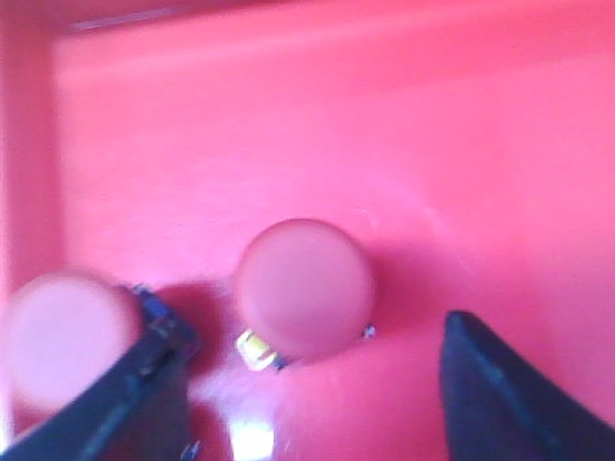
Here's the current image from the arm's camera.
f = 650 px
the spot at <509, 288> z-depth: 247 mm
the spot at <367, 122> z-depth: 263 mm
the spot at <565, 295> z-depth: 245 mm
the spot at <157, 154> z-depth: 264 mm
the spot at <300, 322> z-depth: 171 mm
the spot at <405, 226> z-depth: 254 mm
the spot at <272, 133> camera distance: 264 mm
